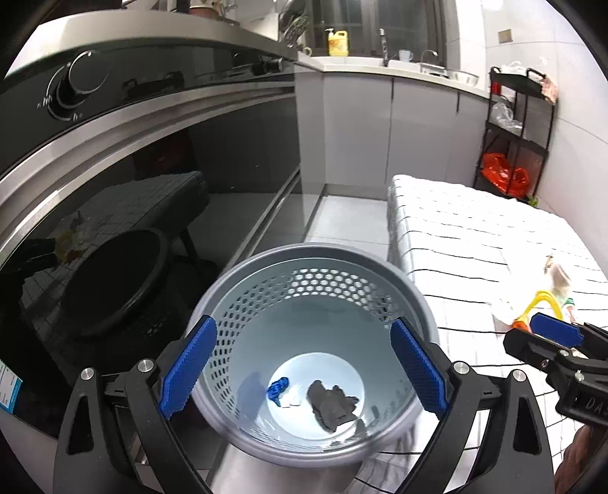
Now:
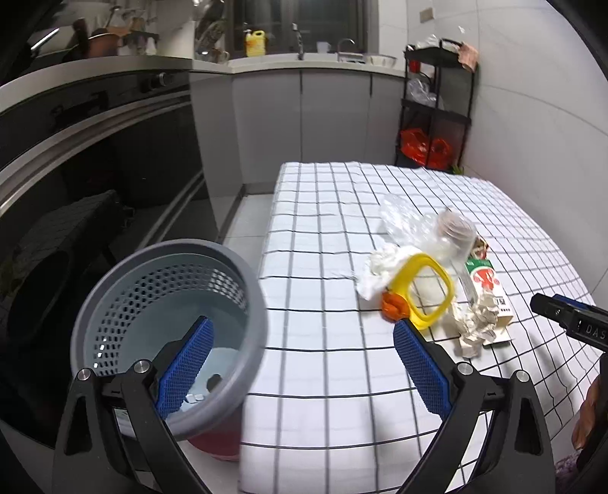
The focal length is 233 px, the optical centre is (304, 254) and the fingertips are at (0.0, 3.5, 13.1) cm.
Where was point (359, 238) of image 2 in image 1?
[485, 265]
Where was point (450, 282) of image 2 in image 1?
[562, 316]
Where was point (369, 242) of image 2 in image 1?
[493, 271]
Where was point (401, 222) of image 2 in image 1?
[514, 255]
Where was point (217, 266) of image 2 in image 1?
[368, 278]
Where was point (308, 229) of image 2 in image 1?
[442, 250]
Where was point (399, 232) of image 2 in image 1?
[514, 264]
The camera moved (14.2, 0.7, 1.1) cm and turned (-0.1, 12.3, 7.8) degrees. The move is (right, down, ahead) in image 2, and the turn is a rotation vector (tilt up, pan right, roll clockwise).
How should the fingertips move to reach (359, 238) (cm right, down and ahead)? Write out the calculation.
In image 1: (485, 265)
Lens distortion: too large to triangulate
Depth by eye ≈ 33.9 cm
Right of the camera ≈ 8.1 cm
Down from the camera ≈ -2.5 cm
From the fingertips = (right, down, depth) - fingertips = (8.1, -2.5, 33.9) - (0.0, 3.5, 13.1) = (8.1, -6.0, 20.8) cm
Between the fingers? no
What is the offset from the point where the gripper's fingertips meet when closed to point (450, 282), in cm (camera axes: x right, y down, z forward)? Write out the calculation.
In image 1: (562, 316)
Lens distortion: too large to triangulate
Depth by eye ≈ 19.6 cm
Right of the camera ≈ 14.4 cm
Down from the camera ≈ 2.7 cm
From the fingertips = (right, down, depth) - fingertips = (14.4, 2.7, 19.6) - (0.0, 3.5, 13.1) = (14.4, -0.8, 6.5) cm
Between the fingers? no
